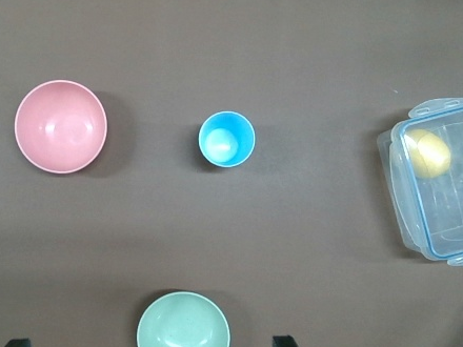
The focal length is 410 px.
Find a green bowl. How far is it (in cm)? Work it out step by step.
Position in the image: (183, 328)
Endpoints: (137, 337), (229, 337)
Apparent size = 229 - 137 = 92 px
Real size ≈ 13.9 cm
Distance = focal length × real size / apparent size = 410 × 13.9 / 92 = 61.9 cm
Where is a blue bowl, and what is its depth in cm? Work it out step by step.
Position in the image: (225, 134)
Endpoints: (227, 111), (227, 166)
Apparent size = 166 - 111 = 55 px
Real size ≈ 8.1 cm
Distance = focal length × real size / apparent size = 410 × 8.1 / 55 = 60.4 cm
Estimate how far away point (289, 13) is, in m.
0.63
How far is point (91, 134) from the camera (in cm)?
62.9
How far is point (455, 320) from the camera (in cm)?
63.3
